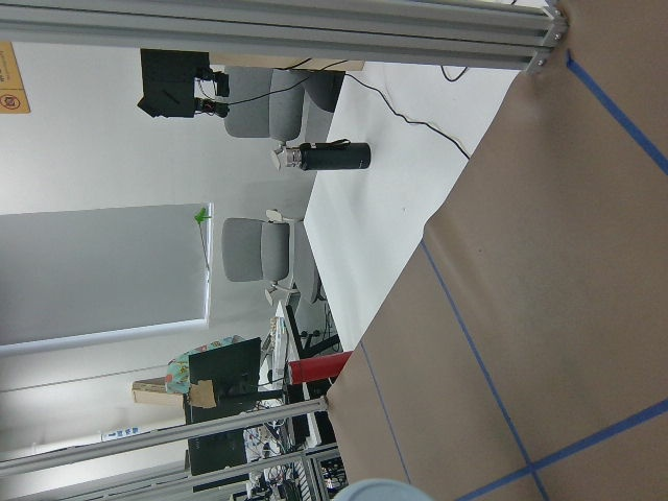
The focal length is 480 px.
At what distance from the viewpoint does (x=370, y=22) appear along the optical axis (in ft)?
1.510

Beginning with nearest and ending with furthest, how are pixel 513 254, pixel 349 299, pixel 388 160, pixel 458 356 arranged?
pixel 513 254 → pixel 458 356 → pixel 388 160 → pixel 349 299

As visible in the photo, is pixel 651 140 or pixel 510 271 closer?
pixel 651 140

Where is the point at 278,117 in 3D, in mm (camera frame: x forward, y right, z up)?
(2676, -317, 730)

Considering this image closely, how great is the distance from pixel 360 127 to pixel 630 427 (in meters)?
0.989

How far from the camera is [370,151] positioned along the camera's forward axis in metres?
1.271

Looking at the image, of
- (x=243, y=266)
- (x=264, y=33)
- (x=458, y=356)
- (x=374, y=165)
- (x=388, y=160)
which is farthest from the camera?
(x=243, y=266)

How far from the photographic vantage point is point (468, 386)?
78.0 cm

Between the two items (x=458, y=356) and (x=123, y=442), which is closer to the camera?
(x=458, y=356)

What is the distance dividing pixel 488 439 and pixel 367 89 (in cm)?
88.7

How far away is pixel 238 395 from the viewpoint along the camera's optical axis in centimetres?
226.4

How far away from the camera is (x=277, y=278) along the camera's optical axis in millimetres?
3216

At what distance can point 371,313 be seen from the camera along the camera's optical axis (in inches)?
53.59

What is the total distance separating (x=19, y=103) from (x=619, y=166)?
110.24 inches

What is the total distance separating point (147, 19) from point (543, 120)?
44.7 cm

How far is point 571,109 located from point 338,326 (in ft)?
3.854

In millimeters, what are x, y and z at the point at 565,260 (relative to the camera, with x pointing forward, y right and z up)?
(573, 273, -14)

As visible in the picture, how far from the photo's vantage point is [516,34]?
522mm

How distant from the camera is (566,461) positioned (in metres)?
0.599

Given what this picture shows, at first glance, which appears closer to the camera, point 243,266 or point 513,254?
point 513,254

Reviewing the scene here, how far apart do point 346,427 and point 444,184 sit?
2.451 feet

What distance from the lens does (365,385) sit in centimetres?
117.4

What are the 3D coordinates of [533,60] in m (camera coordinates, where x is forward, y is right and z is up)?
(0.554, 0.228, 0.217)
